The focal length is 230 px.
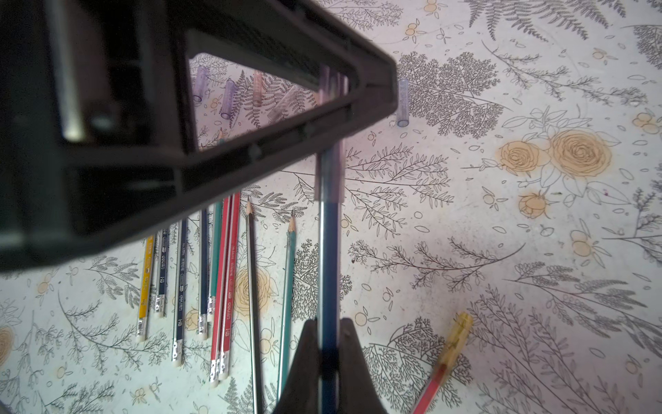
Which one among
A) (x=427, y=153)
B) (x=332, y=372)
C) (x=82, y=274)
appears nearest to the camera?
(x=332, y=372)

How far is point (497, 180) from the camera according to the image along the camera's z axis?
0.192 metres

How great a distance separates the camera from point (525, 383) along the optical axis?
14.9 cm

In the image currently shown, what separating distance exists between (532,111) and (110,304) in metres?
0.430

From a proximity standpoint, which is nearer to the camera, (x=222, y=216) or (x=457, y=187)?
(x=457, y=187)

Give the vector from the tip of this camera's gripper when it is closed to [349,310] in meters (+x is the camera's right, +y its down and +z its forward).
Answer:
(0.017, 0.028, 0.088)

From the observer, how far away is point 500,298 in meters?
0.166

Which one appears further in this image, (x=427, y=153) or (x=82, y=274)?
(x=82, y=274)

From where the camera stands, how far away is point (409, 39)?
9.96 inches

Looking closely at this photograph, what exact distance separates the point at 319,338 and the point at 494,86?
0.254m

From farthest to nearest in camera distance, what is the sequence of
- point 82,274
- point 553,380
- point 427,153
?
point 82,274 → point 427,153 → point 553,380

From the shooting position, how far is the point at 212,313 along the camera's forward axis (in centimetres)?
20.1

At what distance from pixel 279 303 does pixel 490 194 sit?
0.638 ft

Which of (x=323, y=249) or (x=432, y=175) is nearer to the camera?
(x=323, y=249)

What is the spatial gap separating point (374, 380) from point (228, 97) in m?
0.302

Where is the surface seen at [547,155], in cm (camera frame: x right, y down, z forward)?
(18.0, -3.6, 19.0)

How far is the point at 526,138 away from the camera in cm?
19.7

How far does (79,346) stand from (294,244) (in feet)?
0.764

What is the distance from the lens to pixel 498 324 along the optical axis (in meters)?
0.162

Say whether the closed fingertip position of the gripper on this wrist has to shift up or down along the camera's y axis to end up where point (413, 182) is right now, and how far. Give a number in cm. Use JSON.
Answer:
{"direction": "up", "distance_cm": 6.8}

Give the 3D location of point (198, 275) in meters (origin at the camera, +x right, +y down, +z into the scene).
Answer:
(-0.123, 0.064, 0.221)

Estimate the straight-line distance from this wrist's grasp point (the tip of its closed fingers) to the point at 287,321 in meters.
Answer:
0.104

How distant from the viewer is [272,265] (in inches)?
8.18

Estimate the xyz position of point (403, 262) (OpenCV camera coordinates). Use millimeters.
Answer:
(61, 44, 186)

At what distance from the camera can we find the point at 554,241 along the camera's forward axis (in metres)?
0.171

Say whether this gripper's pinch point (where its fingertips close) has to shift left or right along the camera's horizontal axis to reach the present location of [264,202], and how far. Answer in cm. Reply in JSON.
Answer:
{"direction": "left", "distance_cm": 6.2}

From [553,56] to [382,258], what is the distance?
0.774ft
